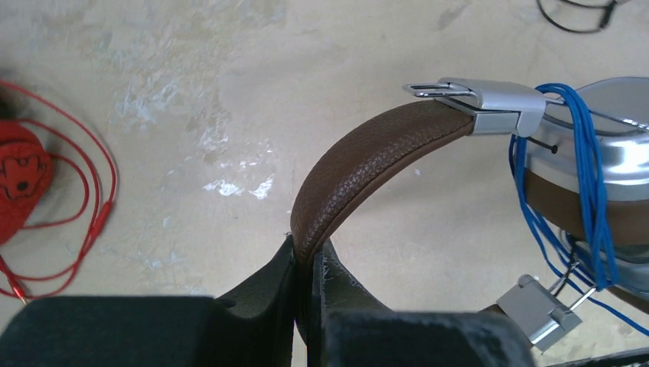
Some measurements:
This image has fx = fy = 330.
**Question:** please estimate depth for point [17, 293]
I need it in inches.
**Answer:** about 13.5 inches

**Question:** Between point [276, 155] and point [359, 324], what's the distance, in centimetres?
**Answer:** about 30.7 centimetres

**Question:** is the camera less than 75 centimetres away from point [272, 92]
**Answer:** yes

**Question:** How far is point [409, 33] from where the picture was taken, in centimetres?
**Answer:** about 31.7 centimetres

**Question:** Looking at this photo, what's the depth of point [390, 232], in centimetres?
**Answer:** about 33.6 centimetres

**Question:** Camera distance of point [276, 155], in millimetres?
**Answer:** about 331 millimetres

